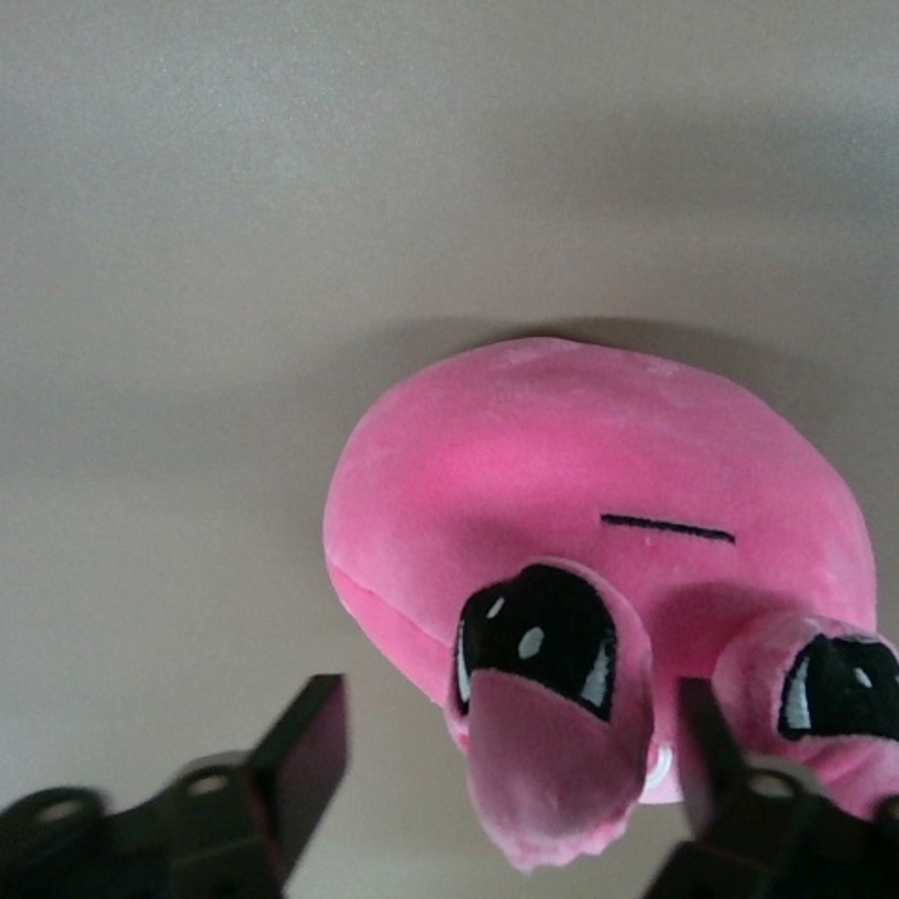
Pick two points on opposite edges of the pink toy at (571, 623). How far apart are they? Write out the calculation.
Actual span ~ 14.4 cm
Endpoints: (410, 679), (861, 523)
Span in the image = sqrt((861 - 410)**2 + (679 - 523)**2) = 477 px
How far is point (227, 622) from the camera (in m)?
0.347
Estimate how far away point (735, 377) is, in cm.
30.2
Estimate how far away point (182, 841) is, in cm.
9.5
